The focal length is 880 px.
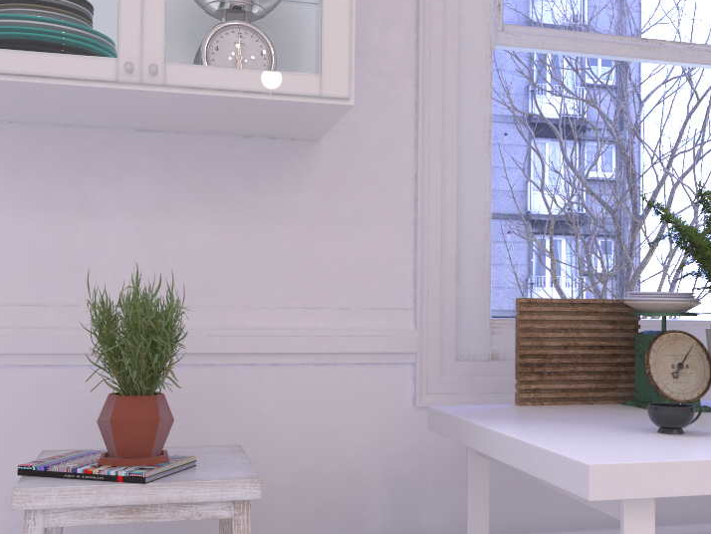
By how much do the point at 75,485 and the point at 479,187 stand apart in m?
1.27

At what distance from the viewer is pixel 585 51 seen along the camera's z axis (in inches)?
97.3

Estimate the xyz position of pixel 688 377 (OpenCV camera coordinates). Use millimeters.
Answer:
(703, 232, 1833)

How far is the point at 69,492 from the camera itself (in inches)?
56.9

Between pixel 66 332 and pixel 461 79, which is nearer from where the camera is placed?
pixel 66 332

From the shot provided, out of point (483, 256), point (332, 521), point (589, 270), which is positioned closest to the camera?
point (332, 521)

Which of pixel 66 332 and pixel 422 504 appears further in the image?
pixel 422 504

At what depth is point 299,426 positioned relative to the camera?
2.12m

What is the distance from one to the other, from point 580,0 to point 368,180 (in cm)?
87

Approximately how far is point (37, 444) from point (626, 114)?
3155 millimetres

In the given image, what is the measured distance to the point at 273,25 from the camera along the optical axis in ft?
5.72

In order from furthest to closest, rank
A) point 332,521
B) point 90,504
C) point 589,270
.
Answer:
point 589,270, point 332,521, point 90,504

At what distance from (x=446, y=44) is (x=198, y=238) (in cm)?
79

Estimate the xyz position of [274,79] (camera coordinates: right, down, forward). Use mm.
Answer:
(-158, -366, 1737)

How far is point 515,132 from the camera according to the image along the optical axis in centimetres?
587

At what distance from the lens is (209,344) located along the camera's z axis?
80.9 inches

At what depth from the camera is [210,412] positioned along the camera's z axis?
2.07 metres

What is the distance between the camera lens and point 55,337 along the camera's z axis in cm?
198

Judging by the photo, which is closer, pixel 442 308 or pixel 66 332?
pixel 66 332

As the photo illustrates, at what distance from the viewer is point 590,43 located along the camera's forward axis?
248 centimetres

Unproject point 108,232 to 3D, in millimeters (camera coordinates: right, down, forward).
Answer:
(-563, -78, 2039)

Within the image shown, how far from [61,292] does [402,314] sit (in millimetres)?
796

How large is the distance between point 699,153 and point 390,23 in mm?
2317
